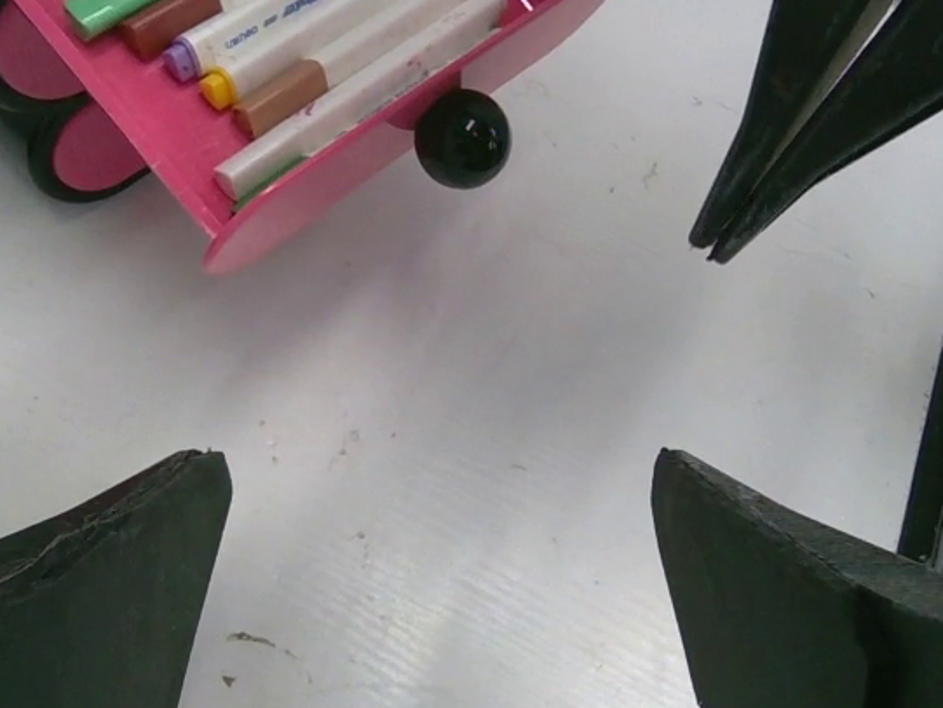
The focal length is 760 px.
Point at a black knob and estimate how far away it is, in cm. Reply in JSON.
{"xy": [466, 124], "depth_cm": 23.2}
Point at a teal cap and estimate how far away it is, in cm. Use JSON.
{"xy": [107, 2], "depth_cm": 22.1}
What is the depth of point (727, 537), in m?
0.109
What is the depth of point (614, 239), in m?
0.377
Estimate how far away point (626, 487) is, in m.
0.330
